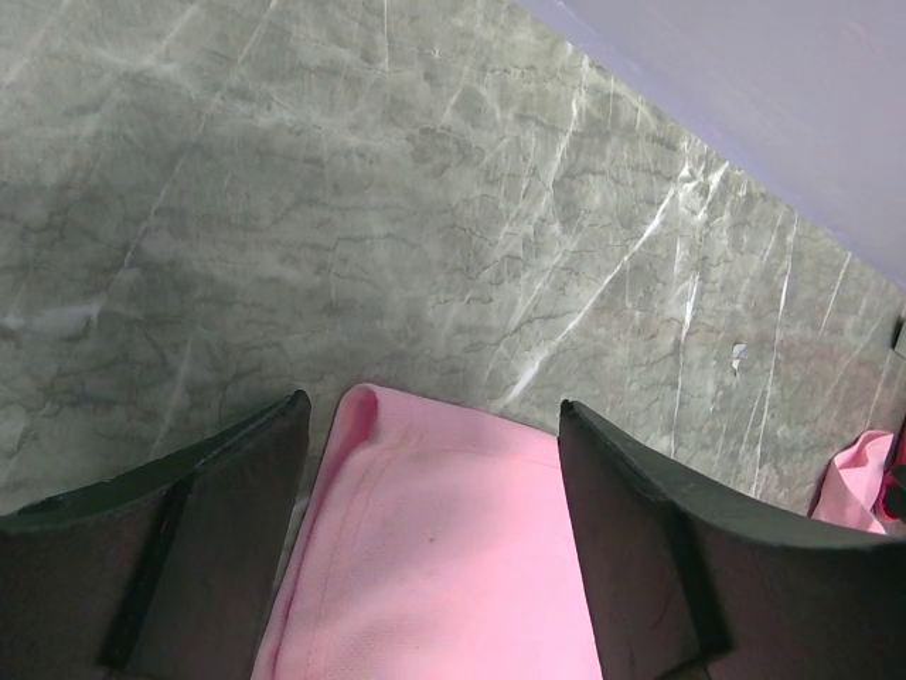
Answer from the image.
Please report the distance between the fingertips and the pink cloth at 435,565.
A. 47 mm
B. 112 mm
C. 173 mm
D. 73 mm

D

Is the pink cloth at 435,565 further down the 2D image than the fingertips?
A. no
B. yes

B

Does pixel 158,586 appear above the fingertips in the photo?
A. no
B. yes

A

